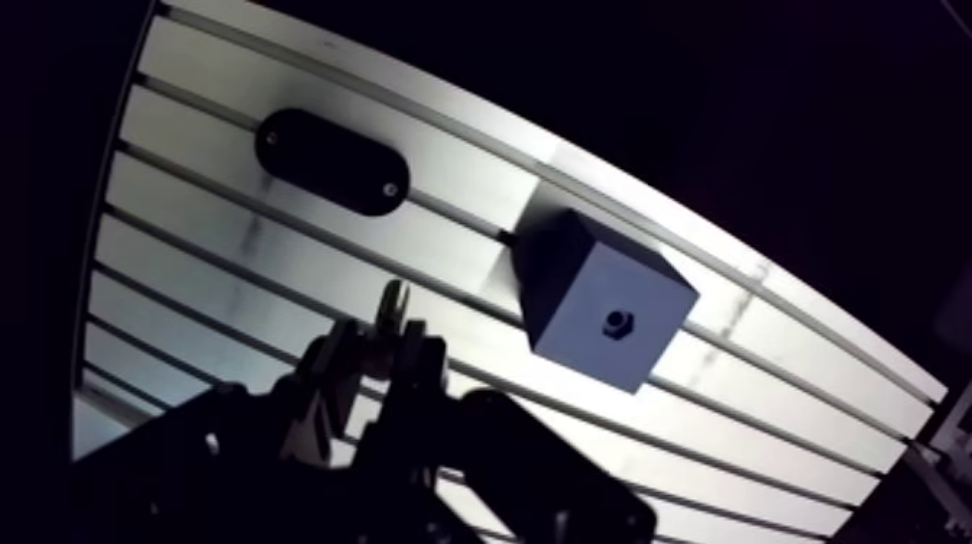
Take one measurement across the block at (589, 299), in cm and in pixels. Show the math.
Physical size ≈ 11.0 cm
Edges: (514, 261), (669, 339)
Size in pixels = √((669 - 514)² + (339 - 261)²) = 174 px
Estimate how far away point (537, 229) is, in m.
0.355
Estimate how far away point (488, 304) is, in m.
0.385
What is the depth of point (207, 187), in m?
0.342
